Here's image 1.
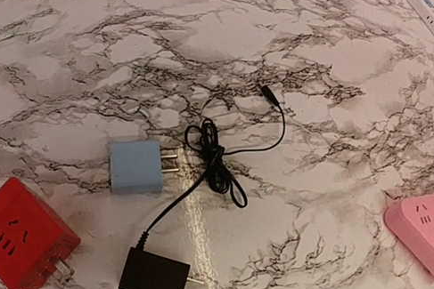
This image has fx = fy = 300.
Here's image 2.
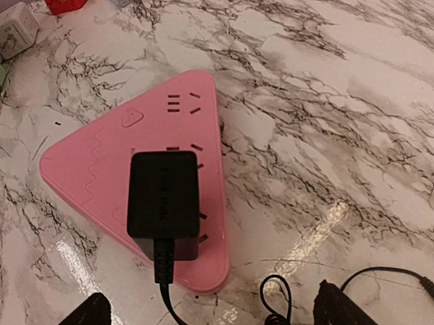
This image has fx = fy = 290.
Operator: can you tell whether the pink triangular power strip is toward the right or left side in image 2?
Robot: Left
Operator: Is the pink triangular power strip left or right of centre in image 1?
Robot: Right
